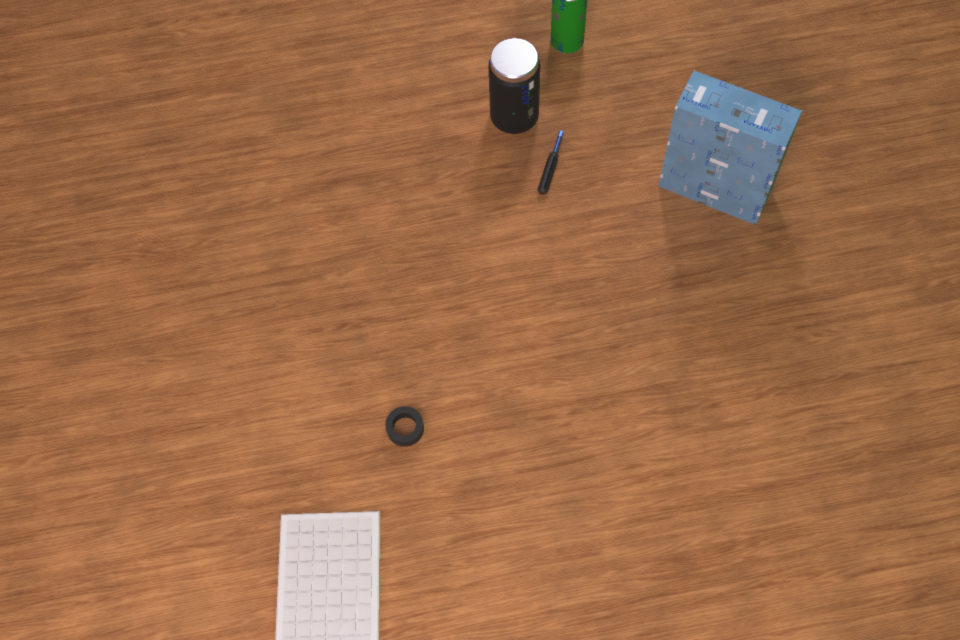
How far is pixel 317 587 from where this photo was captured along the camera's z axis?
148.7 centimetres

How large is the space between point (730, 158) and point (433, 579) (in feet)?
2.268

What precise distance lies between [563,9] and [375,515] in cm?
79.7

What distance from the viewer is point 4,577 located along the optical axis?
152.1 centimetres

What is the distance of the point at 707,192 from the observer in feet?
5.543

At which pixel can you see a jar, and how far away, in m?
(514, 86), 1.666 m

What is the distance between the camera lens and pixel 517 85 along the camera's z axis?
5.466 ft

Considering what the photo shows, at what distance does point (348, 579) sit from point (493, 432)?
27.5 cm

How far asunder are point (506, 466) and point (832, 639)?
1.527ft

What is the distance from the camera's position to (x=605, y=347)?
1.631m

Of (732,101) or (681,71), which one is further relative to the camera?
(681,71)

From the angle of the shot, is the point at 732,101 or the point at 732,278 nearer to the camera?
the point at 732,101

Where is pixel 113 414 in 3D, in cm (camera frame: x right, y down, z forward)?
(-50.6, 13.1, 161.1)

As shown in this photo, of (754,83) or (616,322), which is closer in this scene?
(616,322)

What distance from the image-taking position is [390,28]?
1872 mm

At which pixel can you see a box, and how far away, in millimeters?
[726, 146], 1573 millimeters

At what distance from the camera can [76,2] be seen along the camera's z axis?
6.275 ft

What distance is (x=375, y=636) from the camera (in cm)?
146.2

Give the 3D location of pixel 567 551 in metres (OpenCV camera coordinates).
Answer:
(0.114, 0.301, 1.514)
